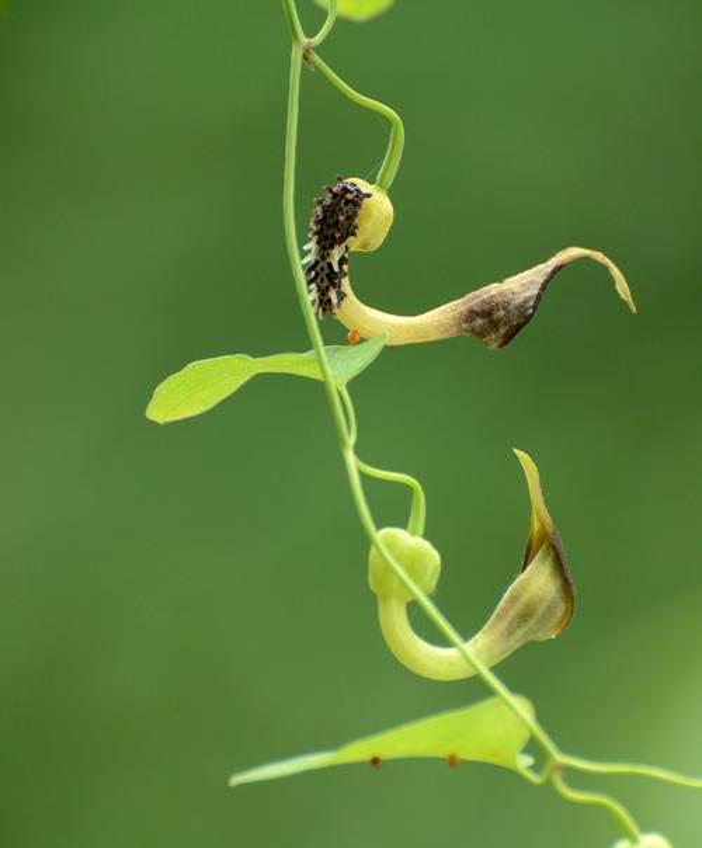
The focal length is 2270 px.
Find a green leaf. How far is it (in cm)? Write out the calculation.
Location: (420, 740)
Edge pixels: (232, 777), (524, 726)
Size in pixels = sqrt((524 - 232)^2 + (777 - 726)^2) = 296 px
Physical size ≈ 3.3 cm
Depth = focal length * physical size / size in pixels = 2270 * 3.3 / 296 = 25.3 cm
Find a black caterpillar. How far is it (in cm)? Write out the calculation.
Location: (332, 244)
Edge pixels: (319, 318), (343, 179)
Size in pixels = sqrt((343 - 319)^2 + (318 - 179)^2) = 141 px
Physical size ≈ 1.9 cm
Depth = focal length * physical size / size in pixels = 2270 * 1.9 / 141 = 30.6 cm
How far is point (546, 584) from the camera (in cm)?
29.3
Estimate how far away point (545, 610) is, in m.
0.294
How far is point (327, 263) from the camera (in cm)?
29.9
